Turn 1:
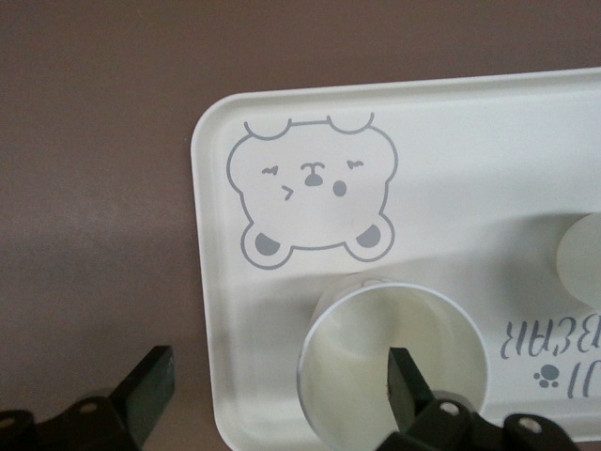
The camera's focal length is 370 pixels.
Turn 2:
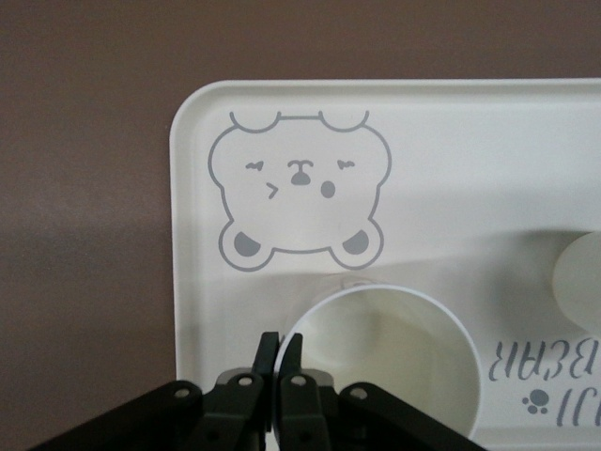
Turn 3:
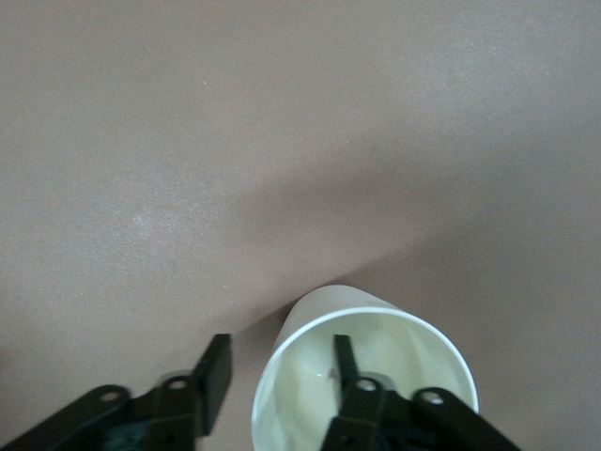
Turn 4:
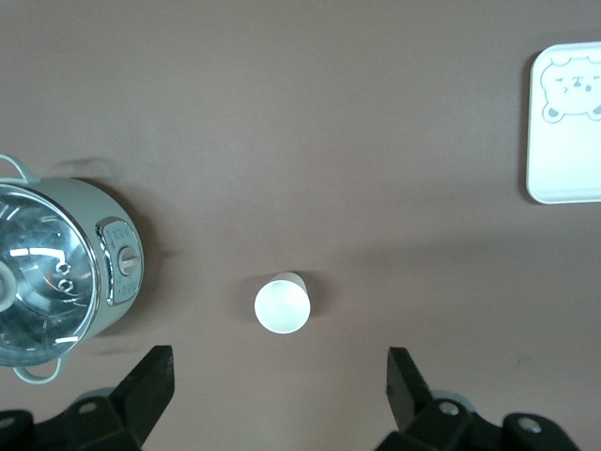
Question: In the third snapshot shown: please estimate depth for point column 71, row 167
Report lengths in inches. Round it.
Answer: 8 inches.

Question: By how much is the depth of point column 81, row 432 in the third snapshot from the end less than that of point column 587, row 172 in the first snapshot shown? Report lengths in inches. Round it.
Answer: 5 inches.

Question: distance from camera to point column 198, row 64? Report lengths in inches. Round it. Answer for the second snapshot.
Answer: 8 inches.

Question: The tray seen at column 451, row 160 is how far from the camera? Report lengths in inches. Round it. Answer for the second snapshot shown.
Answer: 8 inches.

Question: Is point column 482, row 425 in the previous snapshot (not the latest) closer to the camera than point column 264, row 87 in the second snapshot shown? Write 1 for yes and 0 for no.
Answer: 1

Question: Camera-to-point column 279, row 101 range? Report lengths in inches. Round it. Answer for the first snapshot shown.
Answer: 9 inches.

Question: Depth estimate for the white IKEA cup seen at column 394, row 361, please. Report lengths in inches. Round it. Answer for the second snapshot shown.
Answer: 8 inches.

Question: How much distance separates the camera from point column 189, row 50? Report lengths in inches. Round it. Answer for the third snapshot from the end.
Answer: 8 inches.

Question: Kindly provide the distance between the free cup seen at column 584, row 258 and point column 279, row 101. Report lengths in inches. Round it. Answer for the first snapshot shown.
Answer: 8 inches.

